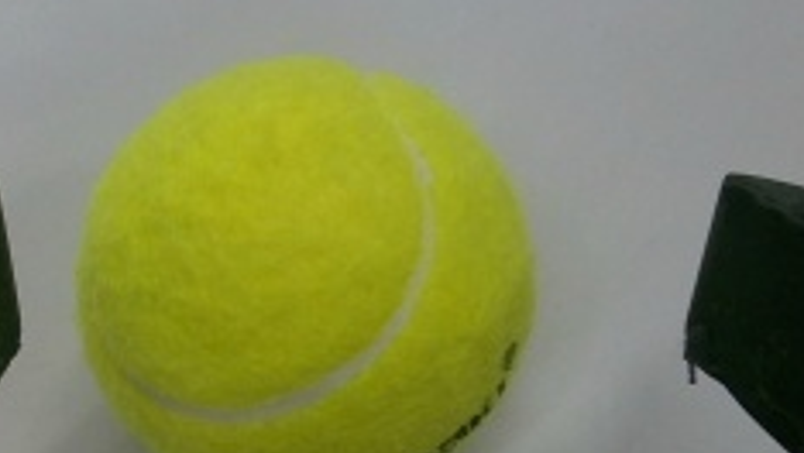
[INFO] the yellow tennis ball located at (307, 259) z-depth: 8 centimeters
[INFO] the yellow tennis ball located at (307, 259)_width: 6 centimeters
